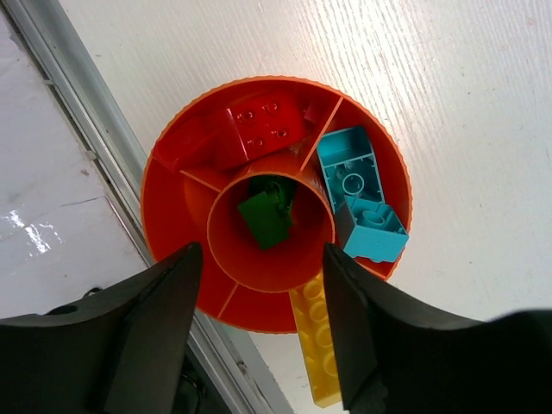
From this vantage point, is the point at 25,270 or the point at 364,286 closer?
the point at 364,286

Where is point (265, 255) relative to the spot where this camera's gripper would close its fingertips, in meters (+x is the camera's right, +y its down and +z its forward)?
(0.000, 0.009, 0.048)

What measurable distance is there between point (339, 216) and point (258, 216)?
47 millimetres

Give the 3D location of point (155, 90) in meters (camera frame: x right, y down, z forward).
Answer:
(-0.093, -0.094, 0.260)

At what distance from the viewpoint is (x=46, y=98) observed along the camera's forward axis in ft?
0.85

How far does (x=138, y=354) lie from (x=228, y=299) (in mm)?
127

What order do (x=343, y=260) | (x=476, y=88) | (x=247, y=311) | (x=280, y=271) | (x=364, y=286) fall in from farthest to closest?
(x=476, y=88) > (x=247, y=311) > (x=280, y=271) > (x=343, y=260) > (x=364, y=286)

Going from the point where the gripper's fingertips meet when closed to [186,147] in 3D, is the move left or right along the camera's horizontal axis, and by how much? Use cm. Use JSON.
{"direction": "left", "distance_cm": 4.1}

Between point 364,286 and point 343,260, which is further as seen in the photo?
point 343,260

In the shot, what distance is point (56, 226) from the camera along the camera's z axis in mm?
293

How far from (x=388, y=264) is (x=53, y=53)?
0.29 m

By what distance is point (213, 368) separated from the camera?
349 mm

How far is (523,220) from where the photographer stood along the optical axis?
27.3cm

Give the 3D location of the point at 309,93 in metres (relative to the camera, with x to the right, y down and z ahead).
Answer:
(0.018, -0.065, 0.184)

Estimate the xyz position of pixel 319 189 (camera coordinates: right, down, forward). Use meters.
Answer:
(0.022, -0.011, 0.171)

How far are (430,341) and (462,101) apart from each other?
255 mm

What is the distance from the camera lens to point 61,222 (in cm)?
29.2

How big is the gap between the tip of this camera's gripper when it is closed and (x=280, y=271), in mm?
39

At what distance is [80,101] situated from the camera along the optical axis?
0.27 meters

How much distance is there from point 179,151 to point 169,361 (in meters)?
0.11

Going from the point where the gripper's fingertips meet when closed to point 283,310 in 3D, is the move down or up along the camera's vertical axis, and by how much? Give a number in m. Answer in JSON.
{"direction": "down", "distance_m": 0.045}

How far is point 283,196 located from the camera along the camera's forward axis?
203 mm

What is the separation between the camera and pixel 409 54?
9.53 inches

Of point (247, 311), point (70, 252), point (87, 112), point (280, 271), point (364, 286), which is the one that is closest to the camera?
point (364, 286)

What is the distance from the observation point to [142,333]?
0.268ft

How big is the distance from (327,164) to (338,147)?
0.053 ft

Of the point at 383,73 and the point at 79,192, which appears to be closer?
the point at 383,73
